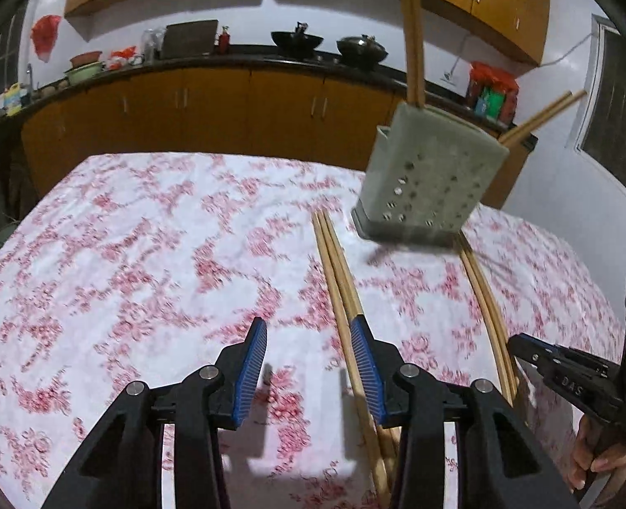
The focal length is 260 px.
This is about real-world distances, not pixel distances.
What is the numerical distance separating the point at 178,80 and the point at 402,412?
1.57 m

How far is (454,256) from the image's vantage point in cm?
27.9

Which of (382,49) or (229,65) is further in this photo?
(382,49)

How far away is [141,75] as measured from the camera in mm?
938

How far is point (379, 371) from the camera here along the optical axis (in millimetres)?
80

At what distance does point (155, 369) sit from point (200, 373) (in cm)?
9.1

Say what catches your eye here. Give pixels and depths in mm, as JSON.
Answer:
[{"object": "table", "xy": [123, 245], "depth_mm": 196}, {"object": "pale green perforated utensil holder", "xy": [428, 184], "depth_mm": 225}]

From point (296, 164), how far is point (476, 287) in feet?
0.97

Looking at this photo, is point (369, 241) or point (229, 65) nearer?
point (369, 241)

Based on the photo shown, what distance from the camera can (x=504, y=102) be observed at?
1322 millimetres

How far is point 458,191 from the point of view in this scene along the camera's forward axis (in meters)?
0.23

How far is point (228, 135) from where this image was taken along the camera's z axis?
128.2cm

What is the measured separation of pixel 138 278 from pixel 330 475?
202 millimetres

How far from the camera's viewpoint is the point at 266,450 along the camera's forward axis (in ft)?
0.37

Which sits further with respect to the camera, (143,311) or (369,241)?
(369,241)

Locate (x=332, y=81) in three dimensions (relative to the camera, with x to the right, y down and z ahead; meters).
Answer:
(0.106, -0.896, 1.107)

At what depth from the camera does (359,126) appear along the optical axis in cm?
128.6

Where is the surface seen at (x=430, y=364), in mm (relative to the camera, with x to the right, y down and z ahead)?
(91, 84, 171)
